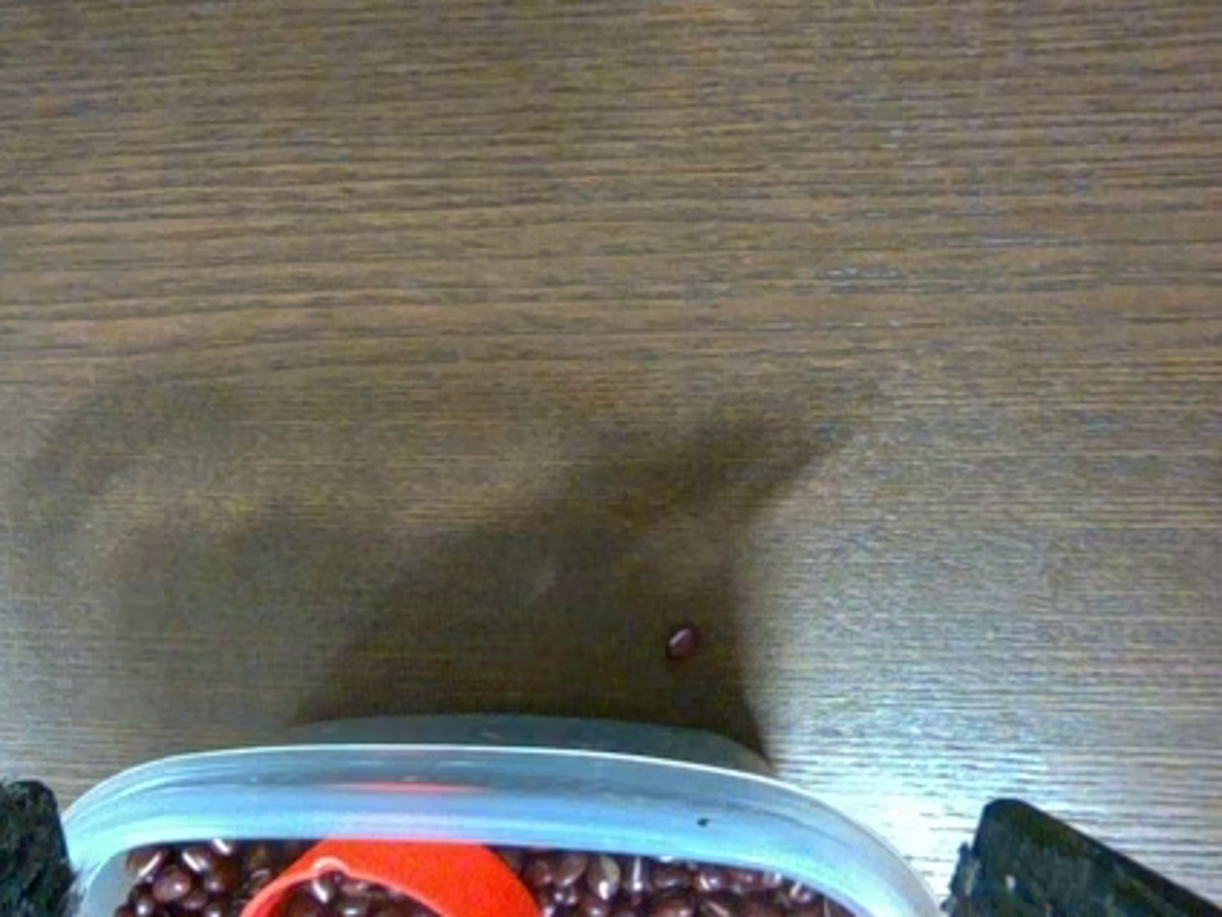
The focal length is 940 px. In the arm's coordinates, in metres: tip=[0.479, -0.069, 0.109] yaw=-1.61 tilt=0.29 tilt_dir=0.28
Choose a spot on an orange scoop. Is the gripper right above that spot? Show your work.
Orange scoop: at (453, 875)
Going straight down, the gripper lands at: (576, 575)
Offset right in the picture ≈ -0.017 m
Offset up in the picture ≈ -0.040 m
Picture right, in the arm's axes = (cos(yaw), sin(yaw)) = (cos(-1.61), sin(-1.61)) = (-0.039, -0.999)
Picture up, in the arm's axes = (-sin(yaw), cos(yaw)) = (0.999, -0.039)
Move = offset right × picture right + offset up × picture up = -0.017 × (-0.039, -0.999) + (-0.040) × (0.999, -0.039) = (-0.039, 0.019) m
New position = tip + move = (0.479, -0.069) + (-0.039, 0.019) = (0.440, -0.050) m
Length of the move = √((-0.039)² + 0.019²) = 0.043 m
Lined up (within 0.02 m)? 0.043 ≥ 0.02, so no
